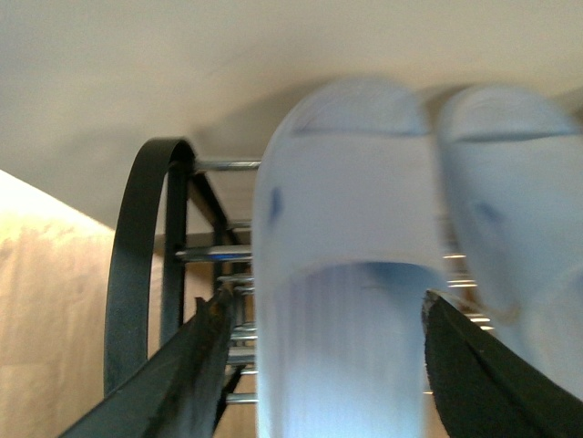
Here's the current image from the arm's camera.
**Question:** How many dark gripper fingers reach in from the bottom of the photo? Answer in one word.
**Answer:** Two

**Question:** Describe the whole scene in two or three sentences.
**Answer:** Pale blue, slipper-like items rest on a rack with a dark frame, in front of a plain light wall. A light wood-coloured surface shows at the left, and dark gripper parts reach in from the bottom. The view is close up and partly blurred.

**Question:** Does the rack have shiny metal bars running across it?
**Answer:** Yes, it does

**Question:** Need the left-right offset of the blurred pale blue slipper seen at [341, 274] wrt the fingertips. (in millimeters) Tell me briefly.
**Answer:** I'd say 18 mm to the right.

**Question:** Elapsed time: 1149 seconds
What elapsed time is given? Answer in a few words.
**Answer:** 1149 seconds

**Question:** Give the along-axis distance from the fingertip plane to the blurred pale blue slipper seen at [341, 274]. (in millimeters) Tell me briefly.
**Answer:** Around 76 mm forward.

